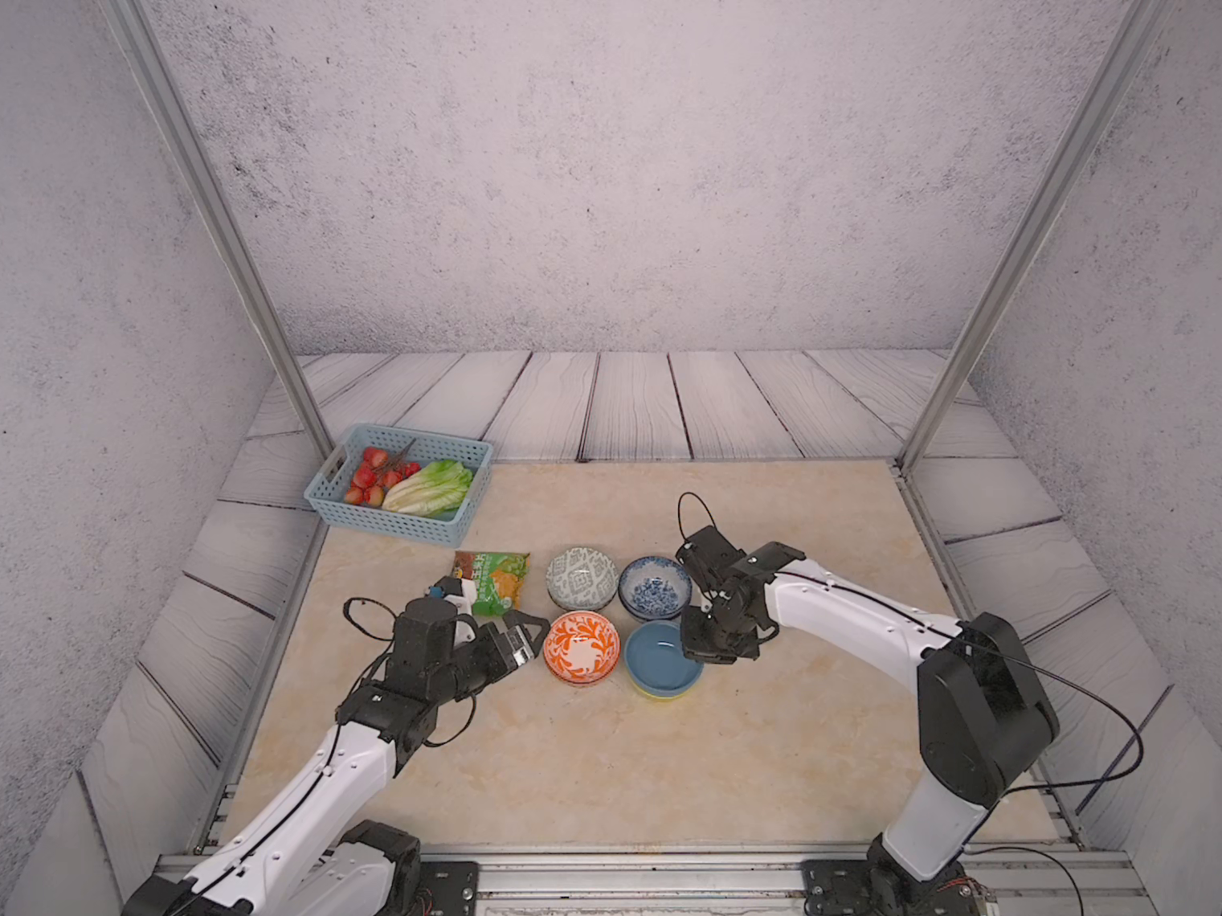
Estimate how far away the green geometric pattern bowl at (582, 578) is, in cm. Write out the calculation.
Real size ≈ 11.5 cm
Opposite edges: (550, 562), (613, 594)
Apparent size = sqrt((613 - 550)^2 + (594 - 562)^2) = 71 px
Focal length ≈ 610 px
Distance = focal length * real size / apparent size = 610 * 11.5 / 71 = 98.8 cm
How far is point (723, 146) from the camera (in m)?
0.837
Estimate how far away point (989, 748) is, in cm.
46.4
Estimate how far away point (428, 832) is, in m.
0.810
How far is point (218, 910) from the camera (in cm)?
41.9
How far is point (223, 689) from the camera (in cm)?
90.3
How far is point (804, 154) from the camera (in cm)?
84.4
